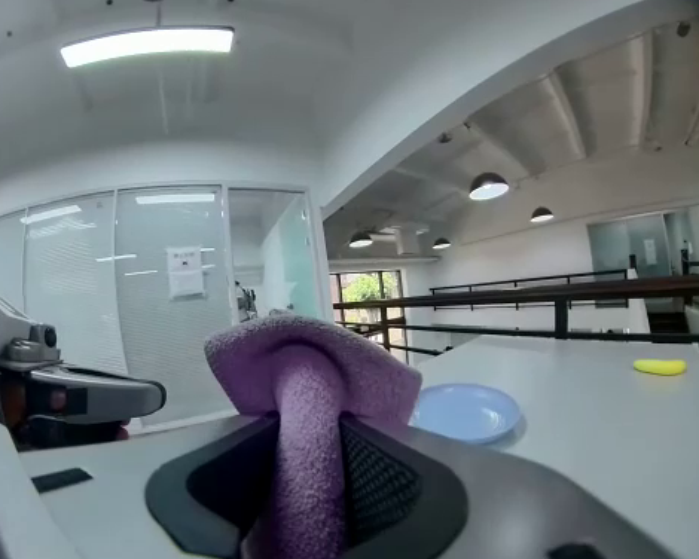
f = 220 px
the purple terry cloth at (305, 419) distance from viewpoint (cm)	7
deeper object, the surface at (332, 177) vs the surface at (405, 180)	surface at (405, 180)
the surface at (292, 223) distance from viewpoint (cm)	275
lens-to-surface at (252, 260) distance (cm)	242
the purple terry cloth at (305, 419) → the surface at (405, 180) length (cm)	583
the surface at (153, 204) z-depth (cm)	172
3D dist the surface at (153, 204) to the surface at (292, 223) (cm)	160
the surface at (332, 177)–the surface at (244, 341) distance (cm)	281
